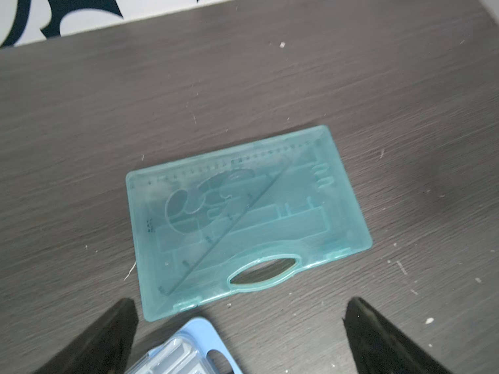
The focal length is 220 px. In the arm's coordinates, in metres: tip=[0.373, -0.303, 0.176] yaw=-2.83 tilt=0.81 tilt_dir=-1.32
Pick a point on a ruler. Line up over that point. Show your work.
Ruler: pixel (223, 164)
Where the gripper would land: (224, 286)
Offset right in the image ~ -0.003 m
Offset up in the image ~ 0.137 m
Image right, in the arm's axes = (cos(yaw), sin(yaw)) = (cos(-2.83), sin(-2.83)) = (-0.952, -0.307)
Image up, in the arm's axes = (-sin(yaw), cos(yaw)) = (0.307, -0.952)
Move = offset right * image right + offset up * image up = -0.003 * (-0.952, -0.307) + 0.137 * (0.307, -0.952) = (0.045, -0.130) m
New position = tip + move = (0.373, -0.303) + (0.045, -0.130) = (0.418, -0.433) m
Distance to move = sqrt(0.045**2 + (-0.130)**2) = 0.138 m
Lined up before moving (within 0.02 m)? 0.138 >= 0.02, so no
